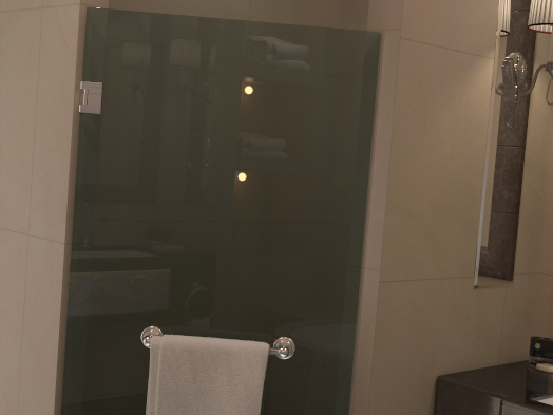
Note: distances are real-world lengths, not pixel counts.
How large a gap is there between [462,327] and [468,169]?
467 mm

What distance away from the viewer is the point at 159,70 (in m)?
5.94

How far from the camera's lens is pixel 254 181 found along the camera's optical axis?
19.0ft

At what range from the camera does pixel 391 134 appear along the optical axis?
243 cm

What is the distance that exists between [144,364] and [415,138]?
3488mm

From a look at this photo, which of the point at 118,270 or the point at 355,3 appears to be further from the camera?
the point at 118,270

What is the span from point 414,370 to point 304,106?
3.49 metres

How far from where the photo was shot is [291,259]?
18.7ft

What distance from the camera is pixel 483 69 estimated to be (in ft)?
8.75

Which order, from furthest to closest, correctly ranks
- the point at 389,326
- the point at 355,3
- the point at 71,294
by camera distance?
the point at 71,294
the point at 355,3
the point at 389,326

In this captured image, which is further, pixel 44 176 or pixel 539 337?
pixel 539 337

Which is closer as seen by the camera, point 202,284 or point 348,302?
point 348,302

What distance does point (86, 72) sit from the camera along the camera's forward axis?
558cm

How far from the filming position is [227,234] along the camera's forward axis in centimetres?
574

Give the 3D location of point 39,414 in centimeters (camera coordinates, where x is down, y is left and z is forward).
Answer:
(57, 65, 263)

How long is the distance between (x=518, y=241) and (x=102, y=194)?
345 cm

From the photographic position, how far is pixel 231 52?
19.5ft

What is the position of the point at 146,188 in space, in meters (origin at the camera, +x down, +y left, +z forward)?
(-0.12, 0.79, 5.81)

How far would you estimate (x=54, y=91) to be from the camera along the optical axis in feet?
8.53

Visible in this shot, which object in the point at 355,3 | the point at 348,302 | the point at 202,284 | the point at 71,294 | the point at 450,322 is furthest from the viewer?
the point at 202,284

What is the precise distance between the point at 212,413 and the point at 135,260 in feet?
11.0

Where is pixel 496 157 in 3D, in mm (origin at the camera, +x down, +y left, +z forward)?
(-148, -653, 2741)

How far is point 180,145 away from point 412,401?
3.53 metres
